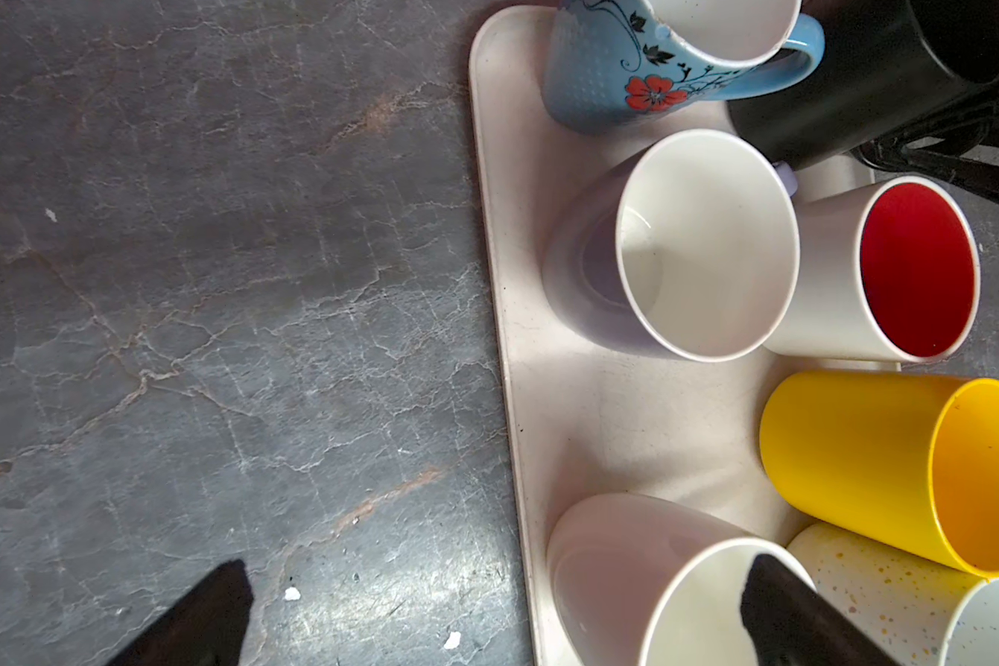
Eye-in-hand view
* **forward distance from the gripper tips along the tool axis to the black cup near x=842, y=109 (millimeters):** 202
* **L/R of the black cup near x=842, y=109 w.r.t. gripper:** right
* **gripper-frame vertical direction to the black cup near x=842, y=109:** up
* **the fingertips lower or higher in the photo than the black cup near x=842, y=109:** lower
